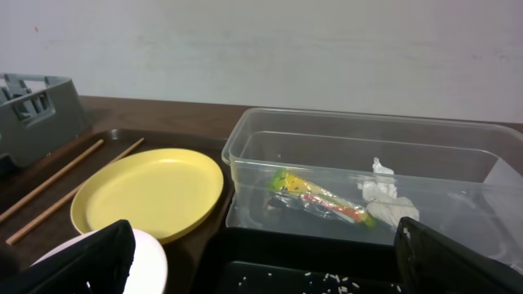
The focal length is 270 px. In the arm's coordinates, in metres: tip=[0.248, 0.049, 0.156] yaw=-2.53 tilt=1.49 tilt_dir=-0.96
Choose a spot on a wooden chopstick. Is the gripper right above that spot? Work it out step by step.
Wooden chopstick: at (19, 235)
Spot straight below the gripper: below the picture
Gap right in the picture ≈ -0.278 m
Gap up in the picture ≈ 0.144 m
Picture right, in the arm's axes = (cos(yaw), sin(yaw)) = (cos(-2.53), sin(-2.53)) = (-0.819, -0.574)
Picture up, in the arm's axes = (-sin(yaw), cos(yaw)) = (0.574, -0.819)
Move = gap right * picture right + gap up * picture up = -0.278 * (-0.819, -0.574) + 0.144 * (0.574, -0.819) = (0.310, 0.042) m
New position = tip + move = (0.248, 0.049) + (0.310, 0.042) = (0.558, 0.091) m
Length of the move = sqrt(0.310^2 + 0.042^2) = 0.313 m
Lined up (within 0.02 m)? 0.313 >= 0.02, so no
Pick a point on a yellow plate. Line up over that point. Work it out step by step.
Yellow plate: at (157, 190)
Spot straight below the gripper: below the picture
Gap right in the picture ≈ -0.146 m
Gap up in the picture ≈ 0.221 m
Picture right, in the arm's axes = (cos(yaw), sin(yaw)) = (cos(-2.53), sin(-2.53)) = (-0.819, -0.574)
Picture up, in the arm's axes = (-sin(yaw), cos(yaw)) = (0.574, -0.819)
Move = gap right * picture right + gap up * picture up = -0.146 * (-0.819, -0.574) + 0.221 * (0.574, -0.819) = (0.246, -0.097) m
New position = tip + move = (0.248, 0.049) + (0.246, -0.097) = (0.494, -0.048) m
Length of the move = sqrt(0.246^2 + (-0.097)^2) = 0.264 m
Lined up before the move (within 0.02 m)? 0.264 >= 0.02, so no
